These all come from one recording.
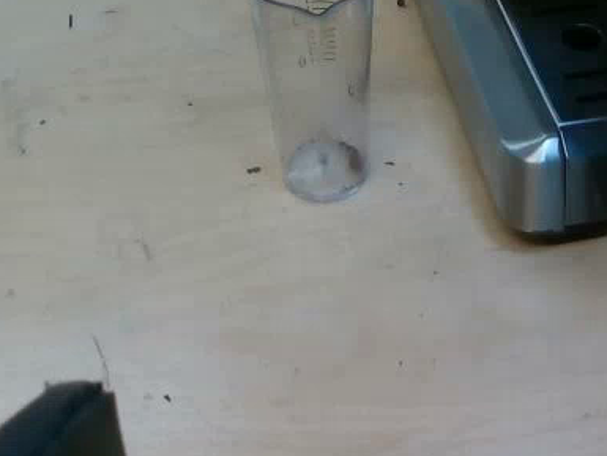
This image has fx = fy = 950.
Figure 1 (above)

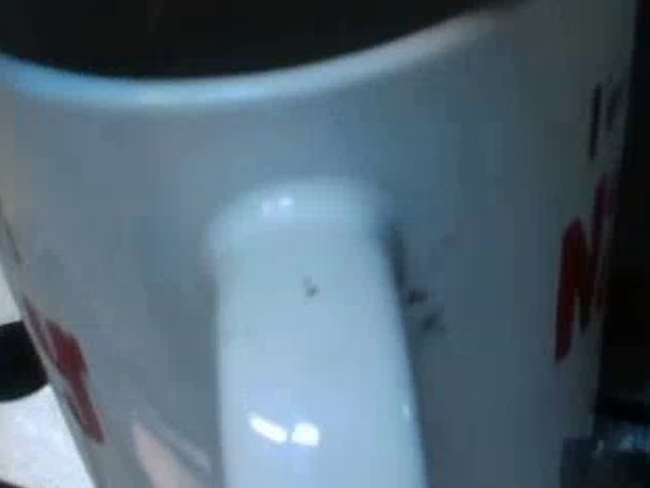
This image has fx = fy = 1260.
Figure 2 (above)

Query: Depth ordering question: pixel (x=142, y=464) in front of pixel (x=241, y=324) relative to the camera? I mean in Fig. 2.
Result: no
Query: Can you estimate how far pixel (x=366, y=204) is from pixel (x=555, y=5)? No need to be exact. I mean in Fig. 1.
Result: 127 mm
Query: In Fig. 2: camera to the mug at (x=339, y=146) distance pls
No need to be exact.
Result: 115 mm
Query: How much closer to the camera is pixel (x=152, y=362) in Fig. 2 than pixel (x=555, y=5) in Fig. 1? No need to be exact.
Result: 301 mm
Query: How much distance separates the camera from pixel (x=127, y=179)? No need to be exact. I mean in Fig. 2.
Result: 116 mm
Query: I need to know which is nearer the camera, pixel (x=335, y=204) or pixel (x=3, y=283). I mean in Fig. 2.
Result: pixel (x=335, y=204)
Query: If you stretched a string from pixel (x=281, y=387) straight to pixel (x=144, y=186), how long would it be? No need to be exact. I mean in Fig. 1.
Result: 130 mm
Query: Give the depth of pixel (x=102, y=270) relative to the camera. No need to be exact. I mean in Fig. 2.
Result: 127 mm
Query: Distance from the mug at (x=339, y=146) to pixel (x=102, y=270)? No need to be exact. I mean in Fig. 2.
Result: 29 mm
